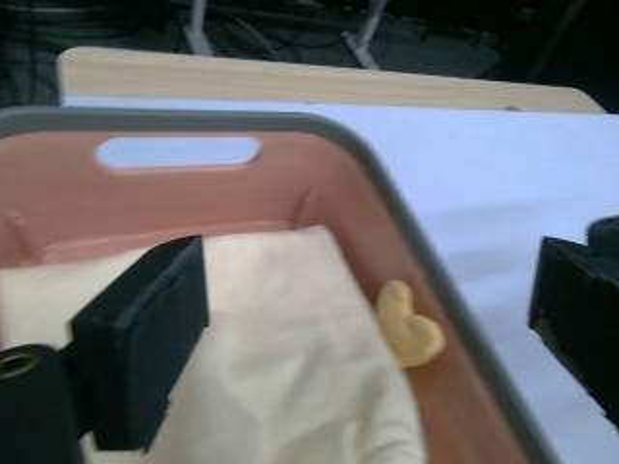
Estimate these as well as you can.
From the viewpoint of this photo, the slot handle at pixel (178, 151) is 320 millimetres away.
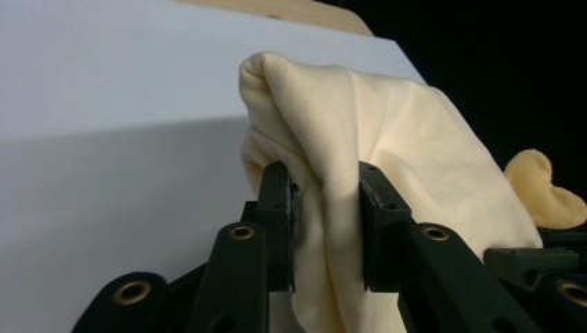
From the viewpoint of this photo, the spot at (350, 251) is 85 millimetres away.
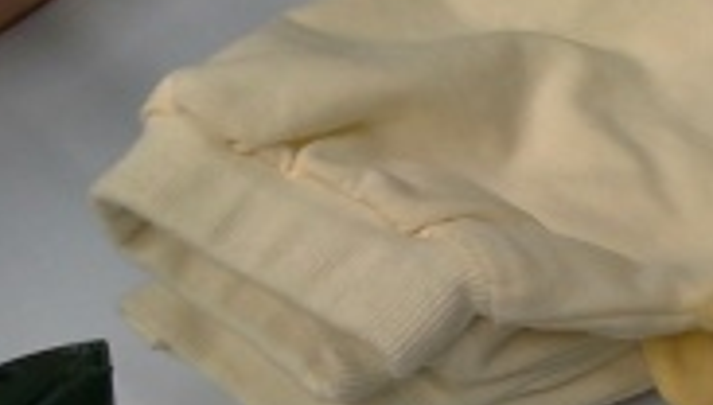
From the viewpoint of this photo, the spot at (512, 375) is 190 millimetres away.
